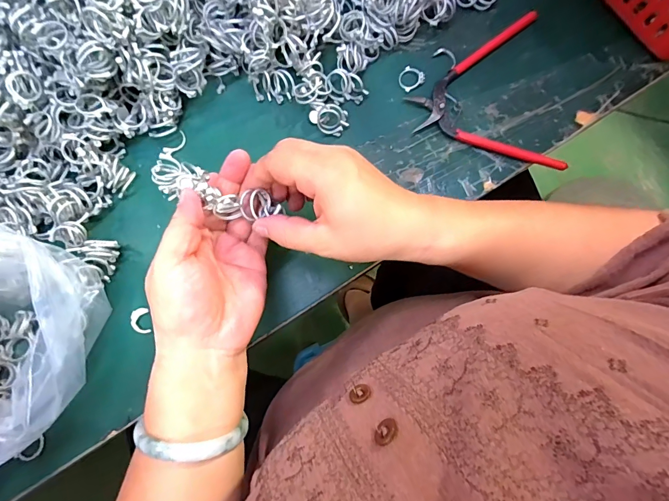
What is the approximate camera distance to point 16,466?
0.298 metres

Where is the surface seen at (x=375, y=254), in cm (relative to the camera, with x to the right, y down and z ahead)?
(2.6, 0.3, 23.9)

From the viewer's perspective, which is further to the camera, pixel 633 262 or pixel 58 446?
pixel 58 446

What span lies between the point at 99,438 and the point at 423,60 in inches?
17.25

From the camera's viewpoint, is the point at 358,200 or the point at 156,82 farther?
the point at 156,82

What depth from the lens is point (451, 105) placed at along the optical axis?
1.131 feet

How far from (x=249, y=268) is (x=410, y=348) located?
12.0cm

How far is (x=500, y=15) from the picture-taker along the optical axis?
36.6 cm

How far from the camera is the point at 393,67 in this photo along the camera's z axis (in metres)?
0.358

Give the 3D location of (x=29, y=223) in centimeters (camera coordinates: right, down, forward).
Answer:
(-25.6, -2.2, 31.6)

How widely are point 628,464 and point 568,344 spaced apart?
0.172 feet

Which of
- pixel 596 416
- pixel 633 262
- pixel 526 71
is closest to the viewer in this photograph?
pixel 596 416

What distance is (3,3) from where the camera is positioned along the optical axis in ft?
0.947

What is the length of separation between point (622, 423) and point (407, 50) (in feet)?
1.125

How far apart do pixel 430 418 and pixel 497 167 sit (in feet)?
0.808

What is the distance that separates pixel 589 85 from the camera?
345mm

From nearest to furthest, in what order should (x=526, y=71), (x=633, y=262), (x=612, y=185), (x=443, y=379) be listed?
(x=443, y=379) → (x=633, y=262) → (x=526, y=71) → (x=612, y=185)

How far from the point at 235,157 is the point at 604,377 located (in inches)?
9.54

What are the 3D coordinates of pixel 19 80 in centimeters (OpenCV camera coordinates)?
(-25.5, -13.8, 30.3)

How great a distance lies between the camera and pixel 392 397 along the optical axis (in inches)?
7.50

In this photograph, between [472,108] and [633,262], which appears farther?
[472,108]

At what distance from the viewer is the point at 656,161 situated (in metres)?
1.076

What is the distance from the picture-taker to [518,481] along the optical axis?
0.468 feet
